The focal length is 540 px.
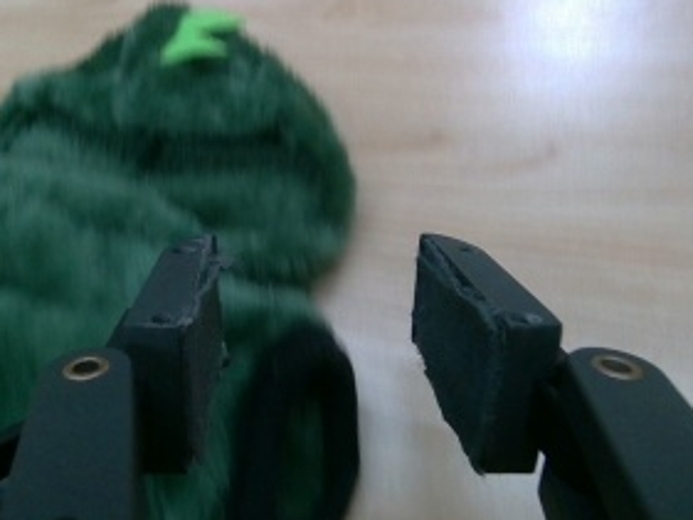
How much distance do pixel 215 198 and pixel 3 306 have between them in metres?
0.063

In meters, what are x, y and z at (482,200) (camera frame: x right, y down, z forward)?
(0.038, -0.017, 0.160)

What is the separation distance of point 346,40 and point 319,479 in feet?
0.495

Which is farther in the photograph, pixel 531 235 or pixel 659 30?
pixel 659 30

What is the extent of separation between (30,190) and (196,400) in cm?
10.1

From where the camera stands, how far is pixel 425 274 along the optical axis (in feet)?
0.318

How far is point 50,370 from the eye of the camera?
0.064 m

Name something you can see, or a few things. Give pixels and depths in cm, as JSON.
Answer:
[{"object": "black cuff", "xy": [304, 407], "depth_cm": 10.5}]

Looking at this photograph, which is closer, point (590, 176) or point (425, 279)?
point (425, 279)

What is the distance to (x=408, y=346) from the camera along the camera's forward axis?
0.141 m

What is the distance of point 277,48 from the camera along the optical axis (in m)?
0.199

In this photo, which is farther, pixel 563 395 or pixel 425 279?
pixel 425 279

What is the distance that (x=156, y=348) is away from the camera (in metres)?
0.069

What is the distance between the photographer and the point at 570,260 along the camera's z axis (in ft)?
0.490

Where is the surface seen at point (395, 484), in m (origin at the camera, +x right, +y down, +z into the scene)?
(0.011, 0.051, 0.126)

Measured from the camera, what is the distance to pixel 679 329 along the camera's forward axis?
5.48 inches

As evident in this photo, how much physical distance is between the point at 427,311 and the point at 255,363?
34 millimetres

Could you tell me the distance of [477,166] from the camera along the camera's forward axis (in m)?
0.166
